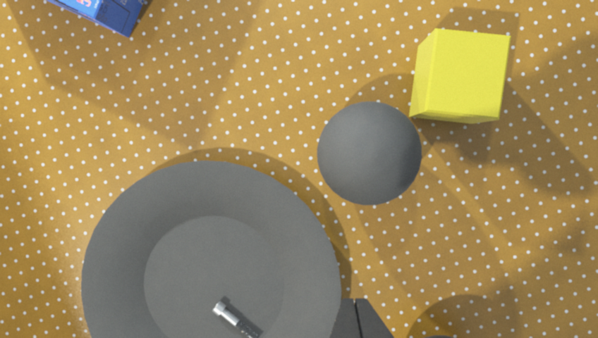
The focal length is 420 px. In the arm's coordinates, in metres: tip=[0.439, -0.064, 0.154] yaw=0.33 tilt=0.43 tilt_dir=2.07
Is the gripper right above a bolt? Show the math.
Bolt: at (233, 320)
Going straight down, the gripper lands at: (340, 235)
Gap right in the picture ≈ -0.065 m
Gap up in the picture ≈ -0.052 m
Picture right, in the arm's axes = (cos(yaw), sin(yaw)) = (cos(0.33), sin(0.33)) = (0.946, 0.324)
Picture up, in the arm's axes = (-sin(yaw), cos(yaw)) = (-0.324, 0.946)
Move = gap right × picture right + gap up × picture up = -0.065 × (0.946, 0.324) + (-0.052) × (-0.324, 0.946) = (-0.045, -0.070) m
Goal = tip + move = (0.439, -0.064) + (-0.045, -0.070) = (0.394, -0.134) m
Length of the move = √((-0.045)² + (-0.070)²) = 0.083 m
Lined up (within 0.02 m)? 0.083 ≥ 0.02, so no
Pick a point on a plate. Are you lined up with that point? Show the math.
Plate: at (209, 258)
Going straight down, the gripper lands at: (340, 235)
Gap right in the picture ≈ -0.081 m
Gap up in the picture ≈ -0.015 m
Picture right, in the arm's axes = (cos(yaw), sin(yaw)) = (cos(0.33), sin(0.33)) = (0.946, 0.324)
Picture up, in the arm's axes = (-sin(yaw), cos(yaw)) = (-0.324, 0.946)
Move = gap right × picture right + gap up × picture up = -0.081 × (0.946, 0.324) + (-0.015) × (-0.324, 0.946) = (-0.072, -0.040) m
Goal = tip + move = (0.439, -0.064) + (-0.072, -0.040) = (0.367, -0.104) m
Length of the move = √((-0.072)² + (-0.040)²) = 0.082 m
Lined up (within 0.02 m)? 0.082 ≥ 0.02, so no
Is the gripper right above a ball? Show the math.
Ball: at (369, 153)
Going straight down, the gripper lands at: (340, 235)
Gap right in the picture ≈ 0.011 m
Gap up in the picture ≈ 0.052 m
Picture right, in the arm's axes = (cos(yaw), sin(yaw)) = (cos(0.33), sin(0.33)) = (0.946, 0.324)
Picture up, in the arm's axes = (-sin(yaw), cos(yaw)) = (-0.324, 0.946)
Move = gap right × picture right + gap up × picture up = 0.011 × (0.946, 0.324) + 0.052 × (-0.324, 0.946) = (-0.006, 0.053) m
Goal = tip + move = (0.439, -0.064) + (-0.006, 0.053) = (0.433, -0.011) m
Length of the move = √((-0.006)² + 0.053²) = 0.053 m
Lined up (within 0.02 m)? 0.053 ≥ 0.02, so no
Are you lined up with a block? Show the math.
Block: at (460, 77)
Going straight down, the gripper lands at: (340, 235)
Gap right in the picture ≈ 0.058 m
Gap up in the picture ≈ 0.091 m
Picture right, in the arm's axes = (cos(yaw), sin(yaw)) = (cos(0.33), sin(0.33)) = (0.946, 0.324)
Picture up, in the arm's axes = (-sin(yaw), cos(yaw)) = (-0.324, 0.946)
Move = gap right × picture right + gap up × picture up = 0.058 × (0.946, 0.324) + 0.091 × (-0.324, 0.946) = (0.025, 0.105) m
Goal = tip + move = (0.439, -0.064) + (0.025, 0.105) = (0.464, 0.041) m
Length of the move = √(0.025² + 0.105²) = 0.108 m
Lined up (within 0.02 m)? 0.108 ≥ 0.02, so no
